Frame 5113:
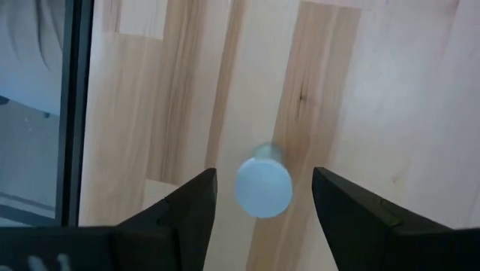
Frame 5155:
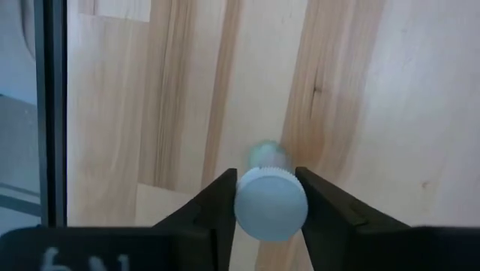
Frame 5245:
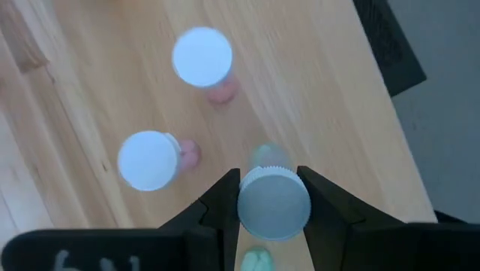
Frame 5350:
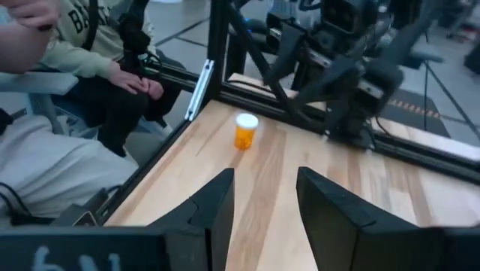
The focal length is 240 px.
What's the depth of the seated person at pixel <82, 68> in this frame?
72.1 cm
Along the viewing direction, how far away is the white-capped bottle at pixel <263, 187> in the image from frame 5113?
10.7 cm
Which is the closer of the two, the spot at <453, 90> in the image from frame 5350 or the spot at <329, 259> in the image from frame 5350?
the spot at <329, 259> in the image from frame 5350
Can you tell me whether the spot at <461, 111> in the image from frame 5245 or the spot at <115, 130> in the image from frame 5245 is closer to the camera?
the spot at <115, 130> in the image from frame 5245
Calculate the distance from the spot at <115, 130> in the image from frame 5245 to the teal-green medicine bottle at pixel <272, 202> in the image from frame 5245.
29.0 cm
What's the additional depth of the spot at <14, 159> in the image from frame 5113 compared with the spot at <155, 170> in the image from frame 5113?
83.6 cm
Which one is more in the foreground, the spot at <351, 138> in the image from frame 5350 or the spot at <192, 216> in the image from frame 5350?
the spot at <192, 216> in the image from frame 5350
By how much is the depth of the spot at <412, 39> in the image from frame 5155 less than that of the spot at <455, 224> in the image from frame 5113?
3.3 cm
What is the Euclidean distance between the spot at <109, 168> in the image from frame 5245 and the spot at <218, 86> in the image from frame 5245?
27.0 cm
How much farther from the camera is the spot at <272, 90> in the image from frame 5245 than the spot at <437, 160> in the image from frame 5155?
3.4 cm
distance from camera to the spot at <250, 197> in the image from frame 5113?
10.7 cm
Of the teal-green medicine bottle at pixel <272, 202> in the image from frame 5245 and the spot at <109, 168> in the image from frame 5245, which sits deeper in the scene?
the spot at <109, 168> in the image from frame 5245
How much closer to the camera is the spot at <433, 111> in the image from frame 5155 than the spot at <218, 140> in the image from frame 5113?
4.4 cm
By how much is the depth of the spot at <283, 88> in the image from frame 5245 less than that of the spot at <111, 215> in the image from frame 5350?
20.3 cm
